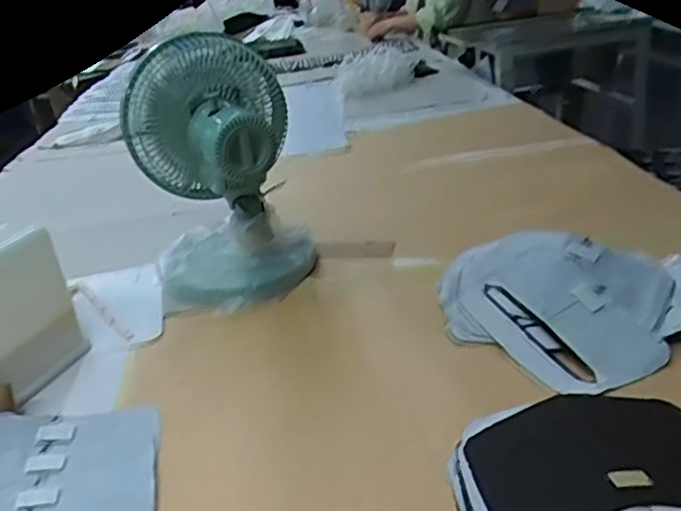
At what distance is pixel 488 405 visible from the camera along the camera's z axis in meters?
0.646

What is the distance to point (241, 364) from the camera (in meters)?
0.763

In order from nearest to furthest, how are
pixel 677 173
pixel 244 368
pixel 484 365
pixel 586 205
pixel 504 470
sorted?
pixel 504 470
pixel 484 365
pixel 244 368
pixel 586 205
pixel 677 173

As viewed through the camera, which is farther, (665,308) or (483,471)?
(665,308)

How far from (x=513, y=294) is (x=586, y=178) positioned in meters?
0.394

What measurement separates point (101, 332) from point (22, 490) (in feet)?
0.876

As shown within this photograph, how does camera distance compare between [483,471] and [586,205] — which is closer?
[483,471]

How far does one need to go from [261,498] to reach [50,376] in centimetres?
29.7

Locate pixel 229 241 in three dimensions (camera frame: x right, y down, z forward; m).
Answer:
(-0.151, -0.019, 0.916)

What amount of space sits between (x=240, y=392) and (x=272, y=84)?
426 mm

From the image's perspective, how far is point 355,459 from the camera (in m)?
0.623

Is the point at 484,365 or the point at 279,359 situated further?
the point at 279,359

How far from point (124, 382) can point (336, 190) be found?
84.2cm

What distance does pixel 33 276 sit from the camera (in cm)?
71.3

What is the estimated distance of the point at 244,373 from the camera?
75.2 cm

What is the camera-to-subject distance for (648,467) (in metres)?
0.492

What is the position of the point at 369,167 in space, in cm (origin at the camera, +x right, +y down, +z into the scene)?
(6.1, -18.4, 140.5)

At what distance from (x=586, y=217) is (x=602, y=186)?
2.25 inches

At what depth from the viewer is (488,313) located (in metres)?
0.727

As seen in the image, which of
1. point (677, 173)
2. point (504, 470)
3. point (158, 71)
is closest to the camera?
point (504, 470)

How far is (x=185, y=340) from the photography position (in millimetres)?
786

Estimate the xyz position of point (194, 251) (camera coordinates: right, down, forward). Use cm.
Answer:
(-19.9, -0.6, 91.7)

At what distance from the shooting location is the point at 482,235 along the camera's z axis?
1242 mm
